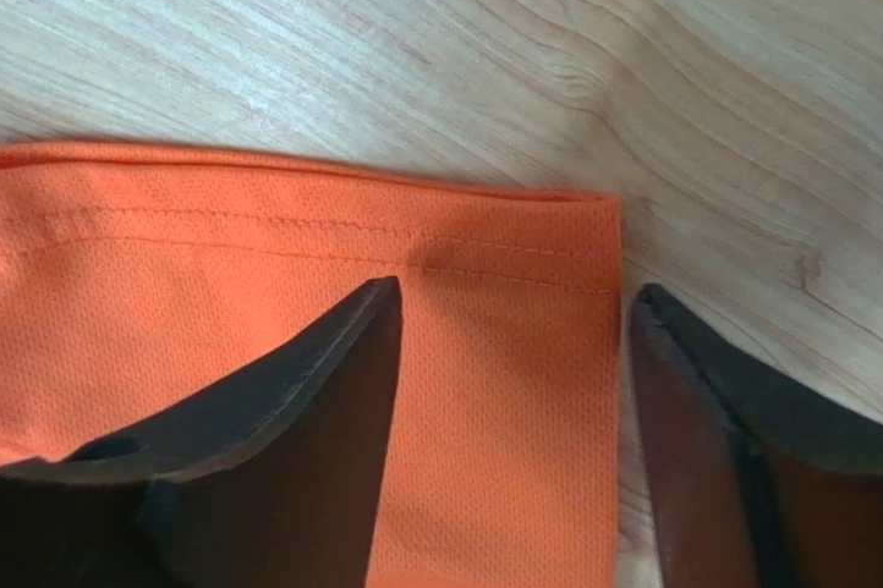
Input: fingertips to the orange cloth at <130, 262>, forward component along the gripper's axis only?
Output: approximately 18 millimeters
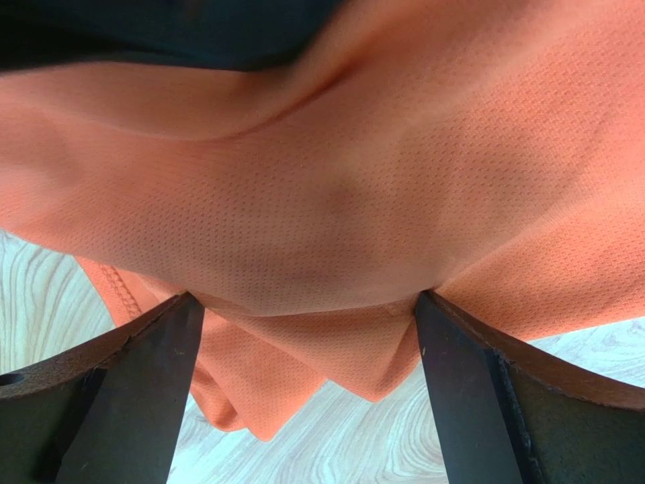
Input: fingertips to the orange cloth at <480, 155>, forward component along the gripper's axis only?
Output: approximately 6 millimeters
